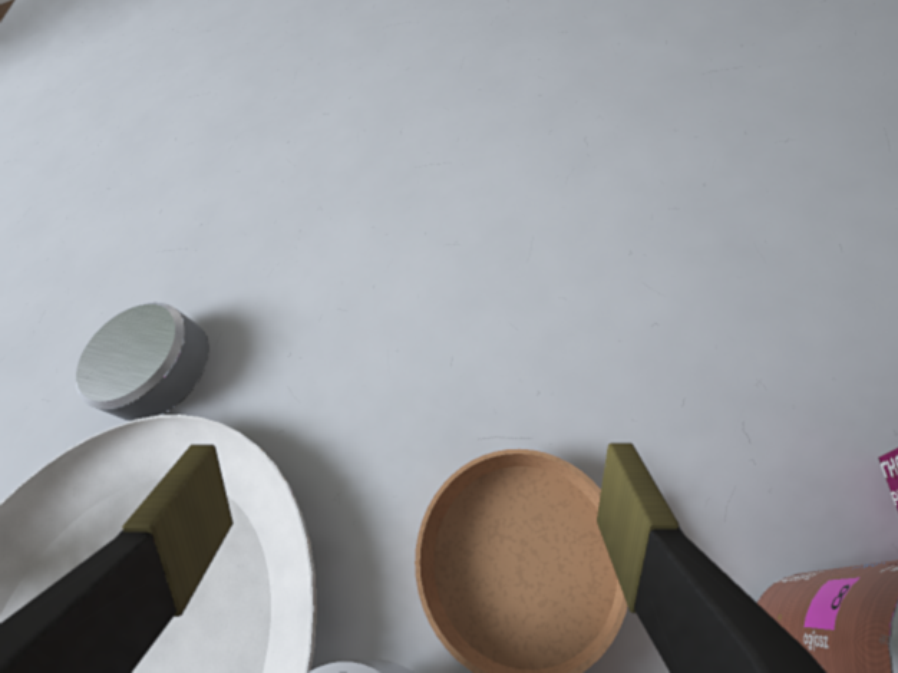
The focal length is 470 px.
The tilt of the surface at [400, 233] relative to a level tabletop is 0 degrees.
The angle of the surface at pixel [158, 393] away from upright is 1 degree.
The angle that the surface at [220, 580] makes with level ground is 0 degrees.
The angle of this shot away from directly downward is 32 degrees.
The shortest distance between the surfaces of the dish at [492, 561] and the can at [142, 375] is 0.206 m.
